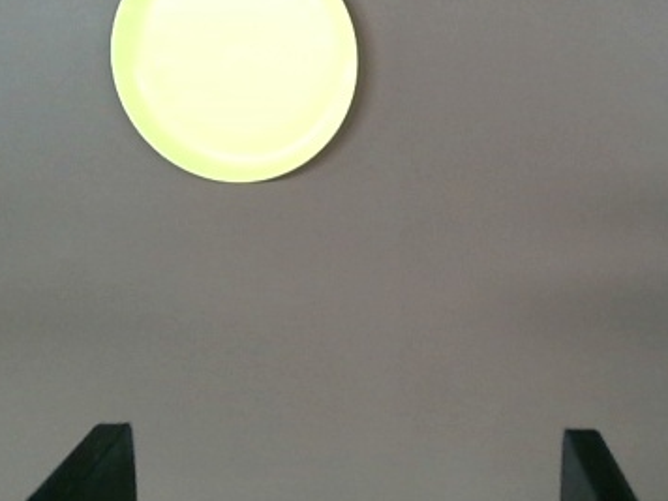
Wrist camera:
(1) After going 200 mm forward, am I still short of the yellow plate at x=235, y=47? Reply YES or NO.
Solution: YES
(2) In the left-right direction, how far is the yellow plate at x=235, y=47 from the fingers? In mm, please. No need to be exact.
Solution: left 111 mm
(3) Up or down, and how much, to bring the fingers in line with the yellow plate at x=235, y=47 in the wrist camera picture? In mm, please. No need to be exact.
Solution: up 116 mm
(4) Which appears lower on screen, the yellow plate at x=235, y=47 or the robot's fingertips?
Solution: the robot's fingertips
